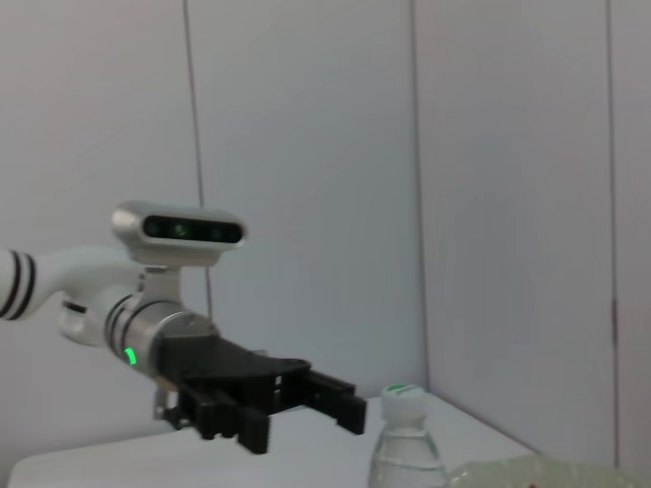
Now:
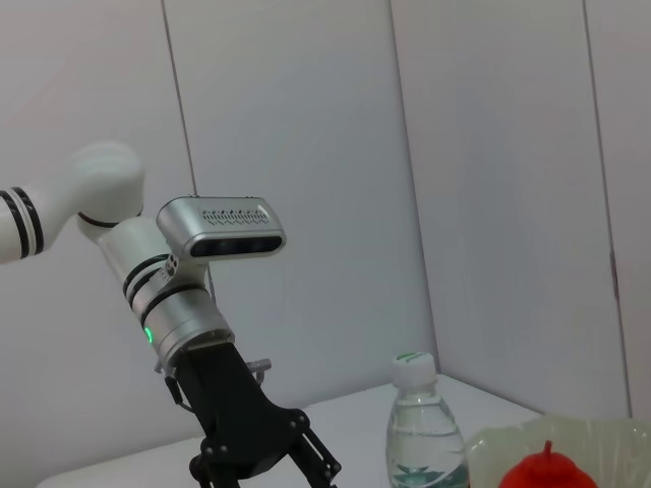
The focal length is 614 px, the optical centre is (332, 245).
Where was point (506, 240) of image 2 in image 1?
[510, 270]
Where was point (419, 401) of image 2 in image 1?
[406, 433]
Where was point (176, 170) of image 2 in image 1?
[188, 165]
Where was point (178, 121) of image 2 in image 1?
[195, 116]
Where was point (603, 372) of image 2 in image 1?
[594, 415]
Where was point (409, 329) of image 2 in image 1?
[404, 346]
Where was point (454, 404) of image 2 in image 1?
[441, 427]
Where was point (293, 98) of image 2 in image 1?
[312, 104]
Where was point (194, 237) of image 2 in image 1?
moved
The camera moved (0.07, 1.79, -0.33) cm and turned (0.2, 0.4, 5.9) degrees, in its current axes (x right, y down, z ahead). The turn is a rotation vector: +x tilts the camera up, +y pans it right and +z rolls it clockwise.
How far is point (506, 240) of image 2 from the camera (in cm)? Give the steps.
Same point in image 1: (510, 270)
Lens distortion: small
Without the rotation = (510, 270) rotated by (-0.2, -0.4, -5.9) degrees = (507, 254)
Parallax in y = 254 - 240 = 14 px
Pixels from centre = 254 - 245 = 9 px
Depth = (focal length * move down - pixels from centre * move ahead) / parallax = (614 * 1.79 - 9 * (-0.33)) / 14 = (1099.06 - (-2.97)) / 14 = 1102.03 / 14 = 78.7 cm
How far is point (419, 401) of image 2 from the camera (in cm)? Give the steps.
Same point in image 1: (406, 433)
Lens distortion: small
Without the rotation = (406, 433) rotated by (-0.2, -0.4, -5.9) degrees = (421, 427)
Parallax in y = 427 - 401 = 26 px
Pixels from centre = 427 - 245 = 182 px
Depth = (focal length * move down - pixels from centre * move ahead) / parallax = (614 * 1.79 - 182 * (-0.33)) / 26 = (1099.06 - (-60.06)) / 26 = 1159.12 / 26 = 44.6 cm
